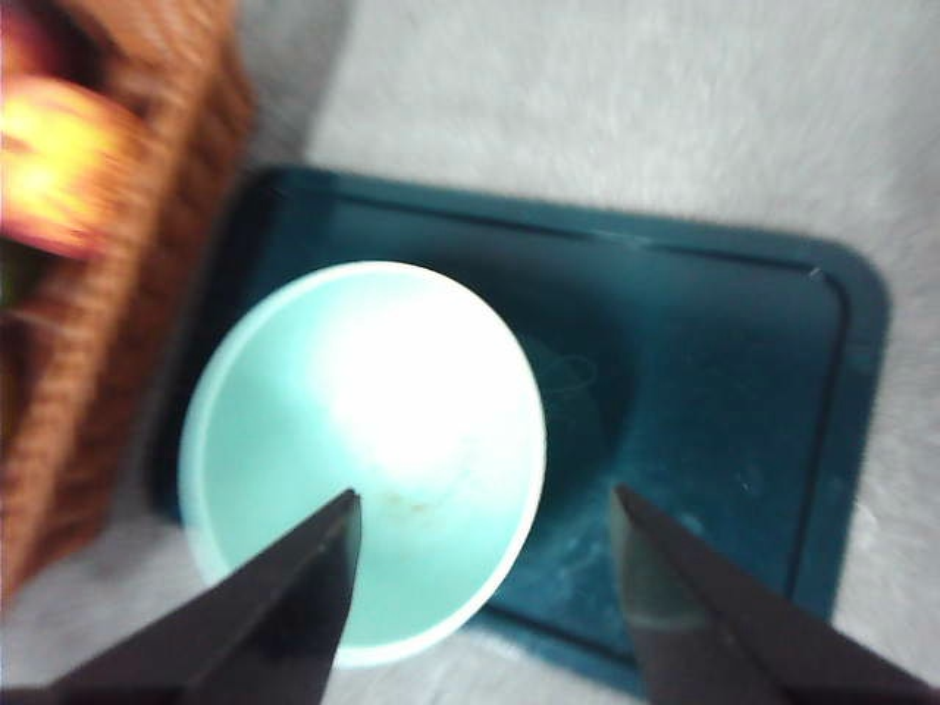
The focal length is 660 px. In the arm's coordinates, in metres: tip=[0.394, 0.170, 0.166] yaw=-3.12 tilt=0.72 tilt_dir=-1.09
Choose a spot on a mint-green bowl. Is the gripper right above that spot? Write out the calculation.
Mint-green bowl: at (373, 378)
Spot straight below the gripper: (606, 521)
Error right in the picture: about -0.087 m
Error up in the picture: about 0.053 m
Picture right, in the arm's axes = (cos(yaw), sin(yaw)) = (cos(-3.12), sin(-3.12)) = (-1.000, -0.022)
Picture up, in the arm's axes = (-sin(yaw), cos(yaw)) = (0.022, -1.000)
Move = error right * picture right + error up * picture up = -0.087 * (-1.000, -0.022) + 0.053 * (0.022, -1.000) = (0.088, -0.051) m
Target = tip + move = (0.394, 0.170) + (0.088, -0.051) = (0.482, 0.119) m
Length of the move = sqrt(0.088^2 + (-0.051)^2) = 0.102 m
Lined up (within 0.02 m)? 0.102 >= 0.02, so no
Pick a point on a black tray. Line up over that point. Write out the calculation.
Black tray: at (707, 356)
Spot straight below the gripper: (606, 521)
Error right in the picture: about 0.038 m
Error up in the picture: about 0.056 m
Picture right, in the arm's axes = (cos(yaw), sin(yaw)) = (cos(-3.12), sin(-3.12)) = (-1.000, -0.022)
Picture up, in the arm's axes = (-sin(yaw), cos(yaw)) = (0.022, -1.000)
Move = error right * picture right + error up * picture up = 0.038 * (-1.000, -0.022) + 0.056 * (0.022, -1.000) = (-0.037, -0.057) m
Target = tip + move = (0.394, 0.170) + (-0.037, -0.057) = (0.357, 0.113) m
Length of the move = sqrt((-0.037)^2 + (-0.057)^2) = 0.068 m
Already lined up (within 0.02 m)? 0.068 >= 0.02, so no
